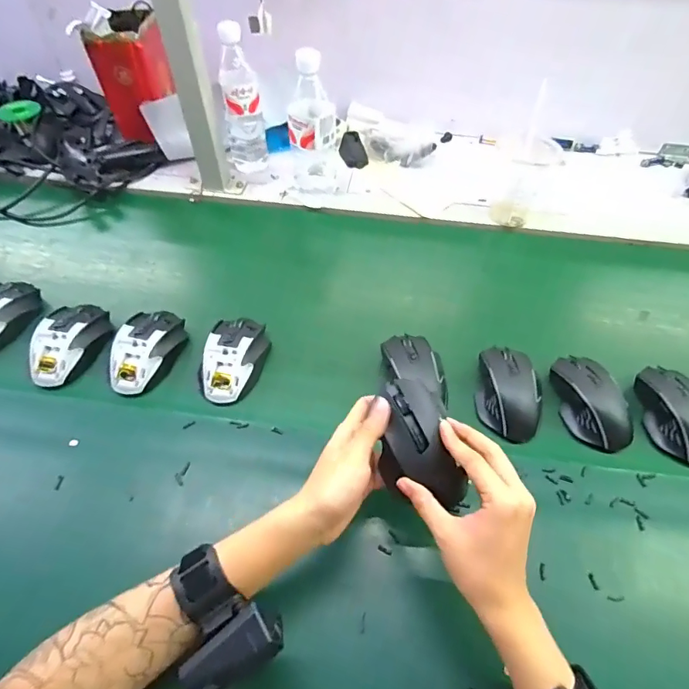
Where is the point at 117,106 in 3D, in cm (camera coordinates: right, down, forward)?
(-39.3, -41.3, 80.5)

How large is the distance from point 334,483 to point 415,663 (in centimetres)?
16.1

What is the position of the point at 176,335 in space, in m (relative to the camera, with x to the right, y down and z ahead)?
(-0.207, -0.012, 0.584)

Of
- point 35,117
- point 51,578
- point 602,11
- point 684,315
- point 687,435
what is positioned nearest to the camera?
point 51,578

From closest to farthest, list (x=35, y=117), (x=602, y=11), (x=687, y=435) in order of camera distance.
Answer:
(x=687, y=435)
(x=602, y=11)
(x=35, y=117)

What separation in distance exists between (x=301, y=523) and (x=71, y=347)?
0.383m

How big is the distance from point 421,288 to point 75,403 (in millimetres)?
652

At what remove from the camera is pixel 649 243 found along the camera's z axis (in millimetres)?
713

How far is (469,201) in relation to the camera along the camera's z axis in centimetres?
78.1

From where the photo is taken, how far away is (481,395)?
1.760 ft

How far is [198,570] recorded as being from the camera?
0.350 metres

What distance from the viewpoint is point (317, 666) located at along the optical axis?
0.387m

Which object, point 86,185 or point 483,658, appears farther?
point 86,185

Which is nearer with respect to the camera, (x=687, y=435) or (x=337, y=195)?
(x=687, y=435)

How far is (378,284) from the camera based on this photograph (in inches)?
38.07

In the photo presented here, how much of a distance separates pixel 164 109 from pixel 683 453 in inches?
34.22

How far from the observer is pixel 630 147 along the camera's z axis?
2.793ft

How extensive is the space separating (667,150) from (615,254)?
316mm

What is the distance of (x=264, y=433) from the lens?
0.515 m

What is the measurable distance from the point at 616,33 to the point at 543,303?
0.469 metres

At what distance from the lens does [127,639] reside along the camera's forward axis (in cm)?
33.8

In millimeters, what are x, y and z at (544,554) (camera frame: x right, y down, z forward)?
(190, 198, 437)

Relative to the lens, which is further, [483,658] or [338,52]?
[338,52]
